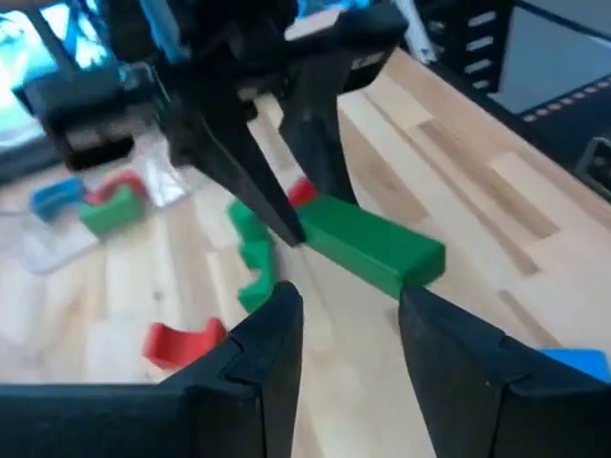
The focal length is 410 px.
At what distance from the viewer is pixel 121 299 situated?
0.417 meters

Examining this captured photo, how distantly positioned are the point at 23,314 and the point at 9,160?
29.9 centimetres

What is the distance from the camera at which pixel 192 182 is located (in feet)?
1.696

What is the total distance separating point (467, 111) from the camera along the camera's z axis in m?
0.495

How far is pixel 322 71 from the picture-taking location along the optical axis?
207 mm

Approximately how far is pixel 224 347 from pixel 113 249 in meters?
0.448

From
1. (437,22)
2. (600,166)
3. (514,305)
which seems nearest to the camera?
(514,305)

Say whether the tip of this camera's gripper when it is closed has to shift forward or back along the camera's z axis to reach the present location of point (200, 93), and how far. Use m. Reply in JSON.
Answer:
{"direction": "forward", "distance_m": 0.070}

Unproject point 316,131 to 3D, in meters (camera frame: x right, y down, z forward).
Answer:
(0.005, -0.049, 0.208)

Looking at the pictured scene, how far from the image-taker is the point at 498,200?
1.299 feet

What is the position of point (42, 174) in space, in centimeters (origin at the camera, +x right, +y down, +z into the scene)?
(-38.8, -8.0, 61.1)

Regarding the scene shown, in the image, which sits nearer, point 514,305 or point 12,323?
point 514,305

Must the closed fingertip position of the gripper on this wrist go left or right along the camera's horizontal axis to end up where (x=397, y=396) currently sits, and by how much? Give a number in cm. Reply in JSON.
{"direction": "right", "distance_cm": 5.5}

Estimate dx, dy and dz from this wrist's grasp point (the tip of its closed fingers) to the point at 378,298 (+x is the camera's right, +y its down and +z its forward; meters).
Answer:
(0.051, 0.040, 0.246)

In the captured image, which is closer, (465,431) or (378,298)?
(465,431)

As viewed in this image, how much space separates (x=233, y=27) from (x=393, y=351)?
0.251m

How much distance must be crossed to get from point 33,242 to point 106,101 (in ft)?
1.419

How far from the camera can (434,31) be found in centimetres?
67.5

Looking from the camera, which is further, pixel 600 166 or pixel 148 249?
pixel 148 249

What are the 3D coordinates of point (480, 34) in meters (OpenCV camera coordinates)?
(0.300, -0.333, 0.700)

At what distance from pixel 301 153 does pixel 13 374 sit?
1.180 feet

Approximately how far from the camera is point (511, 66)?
1895mm

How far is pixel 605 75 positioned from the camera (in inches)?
66.81

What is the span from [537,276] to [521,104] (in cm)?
163.0

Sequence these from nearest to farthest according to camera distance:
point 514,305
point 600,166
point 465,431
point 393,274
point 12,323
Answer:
point 465,431 → point 393,274 → point 514,305 → point 600,166 → point 12,323

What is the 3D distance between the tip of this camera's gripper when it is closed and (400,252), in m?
0.055

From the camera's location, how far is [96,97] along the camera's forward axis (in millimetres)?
164
